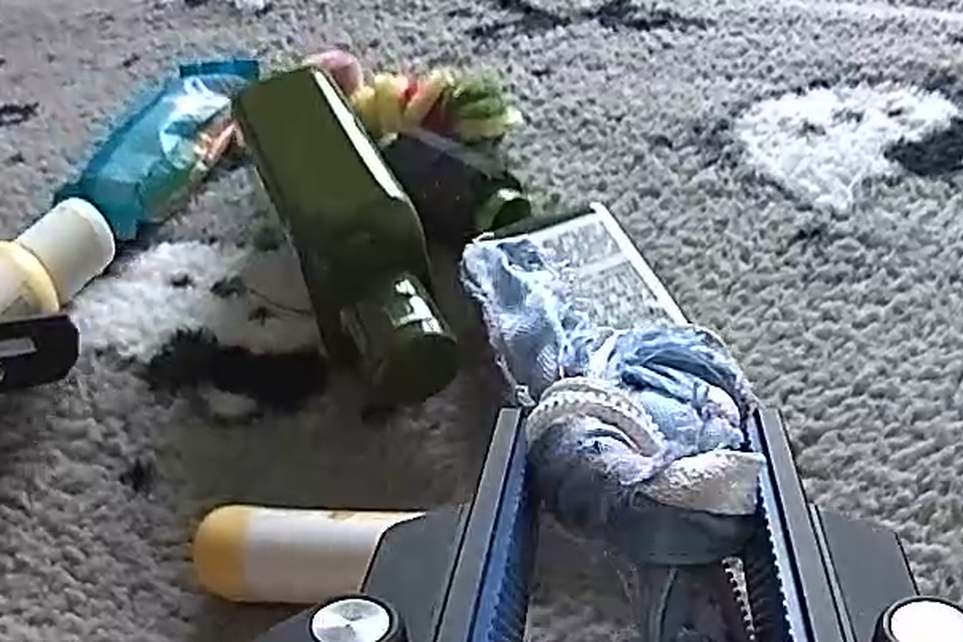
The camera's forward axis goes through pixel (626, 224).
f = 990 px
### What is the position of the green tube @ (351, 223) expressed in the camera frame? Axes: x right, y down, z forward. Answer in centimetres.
(-6.5, 0.5, 22.8)

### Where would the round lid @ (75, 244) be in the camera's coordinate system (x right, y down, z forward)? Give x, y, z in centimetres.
(-16.3, 1.2, 25.9)

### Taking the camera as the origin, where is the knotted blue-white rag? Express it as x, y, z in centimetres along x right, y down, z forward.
(0.1, 2.7, 11.6)

